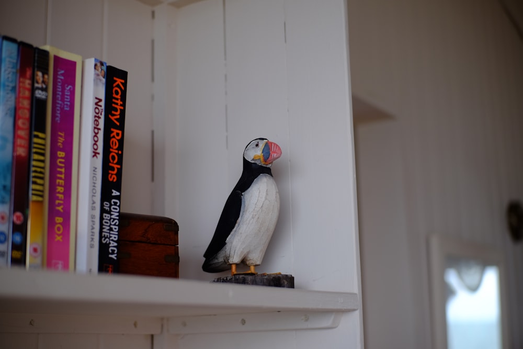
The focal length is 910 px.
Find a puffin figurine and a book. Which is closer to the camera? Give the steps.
Puffin figurine: pixel (247, 213), depth ~ 90.5 cm
Book: pixel (62, 157), depth ~ 77.1 cm
Comparison: 77.1 < 90.5
Answer: book
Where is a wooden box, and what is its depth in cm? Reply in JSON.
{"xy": [148, 245], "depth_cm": 88.2}
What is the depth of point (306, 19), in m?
0.990
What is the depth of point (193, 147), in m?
1.058
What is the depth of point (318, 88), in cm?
96.6
